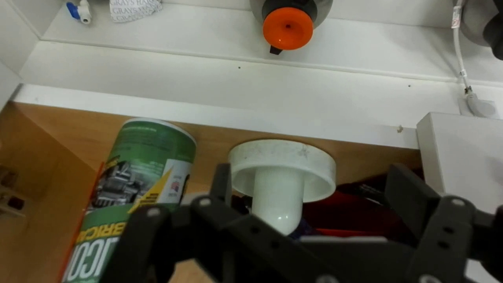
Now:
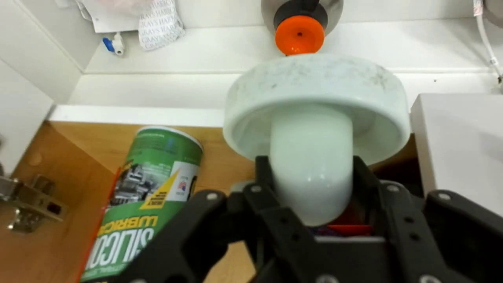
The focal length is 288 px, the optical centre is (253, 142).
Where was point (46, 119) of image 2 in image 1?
[11, 100]
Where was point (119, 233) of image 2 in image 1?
[103, 241]
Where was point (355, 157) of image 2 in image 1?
moved
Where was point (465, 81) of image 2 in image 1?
[436, 89]
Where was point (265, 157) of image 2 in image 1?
moved
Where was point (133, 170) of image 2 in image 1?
[119, 168]
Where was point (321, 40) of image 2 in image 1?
[309, 35]
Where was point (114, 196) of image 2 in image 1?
[97, 197]
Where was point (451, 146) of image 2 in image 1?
[457, 166]
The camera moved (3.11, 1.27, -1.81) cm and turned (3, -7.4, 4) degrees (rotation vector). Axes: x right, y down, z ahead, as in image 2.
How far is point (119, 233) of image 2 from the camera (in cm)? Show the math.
Same point in image 1: (103, 241)
Lens distortion: small
Corrected for the turn = (103, 241) rotated by (-3, 7.4, -4) degrees = (152, 261)
Shift in x = 152 - 119 = 33 px
Pixels from centre = 152 - 253 = -101 px
Depth = (focal length × move right - pixels from centre × move ahead) / shift = (288 × 3.11 - (-101) × (-1.81)) / 33 = (895.68 - 182.81) / 33 = 712.87 / 33 = 21.6 cm
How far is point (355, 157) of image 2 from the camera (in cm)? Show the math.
Same point in image 1: it moved, so can't triangulate
Depth by eye ≈ 16.1 cm
